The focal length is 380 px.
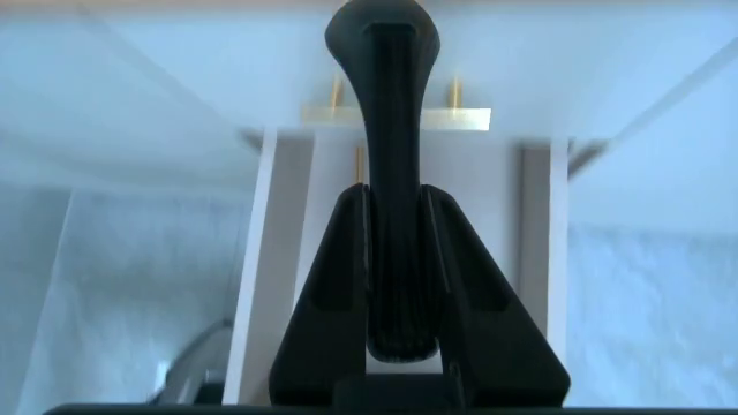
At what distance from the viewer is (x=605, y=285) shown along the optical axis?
0.769 meters

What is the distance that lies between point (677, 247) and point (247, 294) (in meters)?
0.820

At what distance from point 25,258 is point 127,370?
397 mm

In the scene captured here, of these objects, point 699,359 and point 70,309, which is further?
point 70,309

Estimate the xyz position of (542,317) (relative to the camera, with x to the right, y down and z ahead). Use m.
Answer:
(0.184, 0.117, 0.393)

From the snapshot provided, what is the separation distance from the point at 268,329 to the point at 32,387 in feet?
3.356

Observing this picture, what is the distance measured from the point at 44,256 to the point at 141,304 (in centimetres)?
31.1

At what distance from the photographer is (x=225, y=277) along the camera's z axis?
0.954 meters

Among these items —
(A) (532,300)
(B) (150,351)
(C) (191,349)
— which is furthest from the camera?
(B) (150,351)

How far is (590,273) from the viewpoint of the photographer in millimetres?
776

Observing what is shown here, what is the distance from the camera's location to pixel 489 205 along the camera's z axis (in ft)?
1.713

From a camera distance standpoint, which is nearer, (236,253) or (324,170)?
(324,170)

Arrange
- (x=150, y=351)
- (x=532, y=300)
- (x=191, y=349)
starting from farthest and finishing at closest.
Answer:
(x=150, y=351)
(x=191, y=349)
(x=532, y=300)

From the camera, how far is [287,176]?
1.712 feet

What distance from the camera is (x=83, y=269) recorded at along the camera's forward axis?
40.85 inches

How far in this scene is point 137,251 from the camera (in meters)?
1.011

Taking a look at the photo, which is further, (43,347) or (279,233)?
(43,347)

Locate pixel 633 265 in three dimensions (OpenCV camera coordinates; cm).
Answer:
(54.3, 12.2, 76.1)

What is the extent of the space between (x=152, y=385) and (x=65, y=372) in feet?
0.899

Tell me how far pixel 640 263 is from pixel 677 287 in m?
0.079

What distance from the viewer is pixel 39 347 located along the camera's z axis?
103.9cm

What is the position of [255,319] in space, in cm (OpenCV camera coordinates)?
(-13.8, 14.0, 46.2)

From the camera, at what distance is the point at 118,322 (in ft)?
3.295
